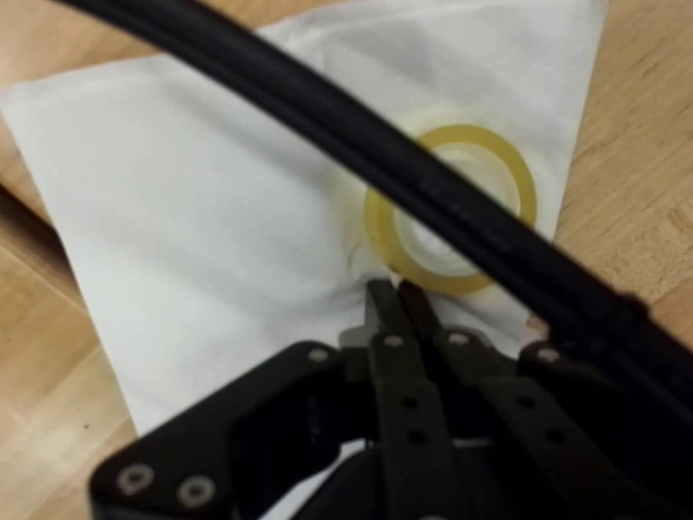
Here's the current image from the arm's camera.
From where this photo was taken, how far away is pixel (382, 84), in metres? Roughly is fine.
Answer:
around 0.16 m
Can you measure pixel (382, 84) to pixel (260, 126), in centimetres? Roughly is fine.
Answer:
around 4 cm
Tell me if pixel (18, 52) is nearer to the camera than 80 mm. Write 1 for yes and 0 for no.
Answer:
0
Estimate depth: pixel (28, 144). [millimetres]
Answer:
around 151 mm
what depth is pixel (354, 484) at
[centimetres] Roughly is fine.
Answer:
around 9 cm
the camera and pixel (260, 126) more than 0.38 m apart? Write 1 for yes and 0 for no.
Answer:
0
